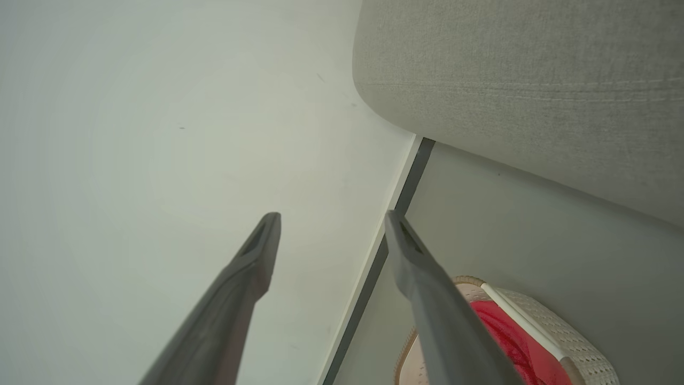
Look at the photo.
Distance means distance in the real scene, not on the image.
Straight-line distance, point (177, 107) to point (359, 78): 37 cm.
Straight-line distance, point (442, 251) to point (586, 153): 48 cm.
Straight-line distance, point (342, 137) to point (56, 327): 87 cm.
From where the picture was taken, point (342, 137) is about 64 cm away.
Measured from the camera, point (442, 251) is 63 cm away.
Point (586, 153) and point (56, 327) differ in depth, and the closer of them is point (586, 153).
